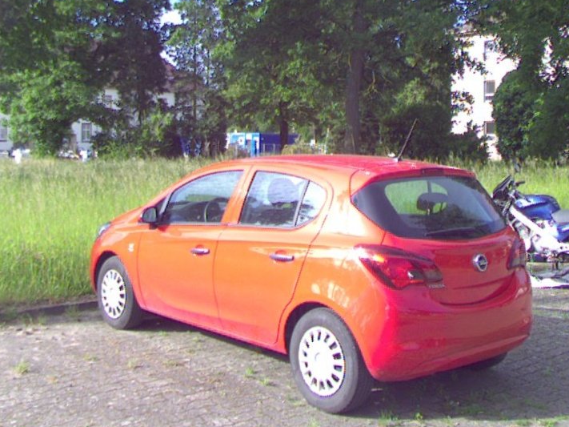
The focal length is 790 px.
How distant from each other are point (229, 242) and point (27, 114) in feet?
151

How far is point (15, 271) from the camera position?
749 cm

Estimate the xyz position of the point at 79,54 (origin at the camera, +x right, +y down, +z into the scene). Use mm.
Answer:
(-13441, -9970, 50665)

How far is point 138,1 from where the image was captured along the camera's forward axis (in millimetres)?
52022

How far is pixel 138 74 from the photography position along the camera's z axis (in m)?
51.1

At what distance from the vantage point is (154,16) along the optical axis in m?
53.5

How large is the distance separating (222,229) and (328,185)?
989 millimetres

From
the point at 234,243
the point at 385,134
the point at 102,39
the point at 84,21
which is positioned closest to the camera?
the point at 234,243

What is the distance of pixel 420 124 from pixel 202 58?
1869cm

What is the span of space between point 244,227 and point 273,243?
338 mm

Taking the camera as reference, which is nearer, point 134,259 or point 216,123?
point 134,259

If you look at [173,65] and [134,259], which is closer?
[134,259]

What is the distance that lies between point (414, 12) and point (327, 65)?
39.3 feet

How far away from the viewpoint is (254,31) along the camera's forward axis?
2967cm

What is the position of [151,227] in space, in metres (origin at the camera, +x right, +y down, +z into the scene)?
(-1.06, 0.10, 6.30)

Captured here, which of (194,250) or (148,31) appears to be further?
(148,31)

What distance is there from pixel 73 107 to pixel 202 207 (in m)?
46.1

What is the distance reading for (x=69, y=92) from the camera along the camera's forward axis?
4801 cm

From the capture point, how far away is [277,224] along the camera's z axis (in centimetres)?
521

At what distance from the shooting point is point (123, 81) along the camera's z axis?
5096 centimetres

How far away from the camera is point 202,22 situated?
166ft

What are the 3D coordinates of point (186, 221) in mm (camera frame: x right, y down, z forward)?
(-744, 53, 5966)

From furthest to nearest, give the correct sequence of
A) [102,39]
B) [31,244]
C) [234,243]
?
[102,39] → [31,244] → [234,243]
